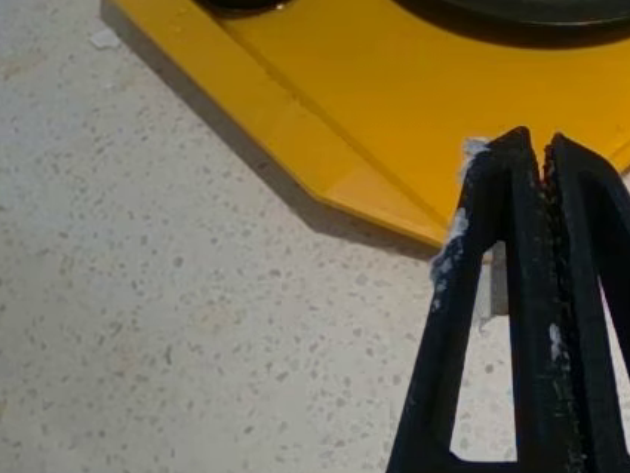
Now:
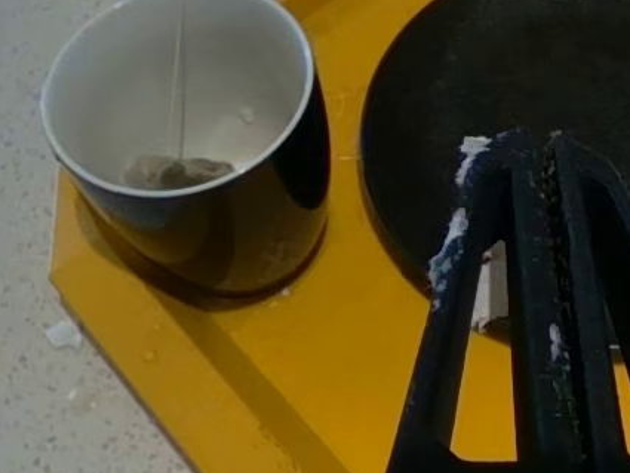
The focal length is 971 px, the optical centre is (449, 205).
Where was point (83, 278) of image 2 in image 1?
out of view
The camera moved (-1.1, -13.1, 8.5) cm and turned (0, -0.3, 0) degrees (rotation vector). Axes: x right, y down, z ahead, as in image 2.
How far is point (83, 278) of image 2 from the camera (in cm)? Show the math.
Match in image 1: out of view, so can't triangulate
Depth by eye ≈ 35.8 cm
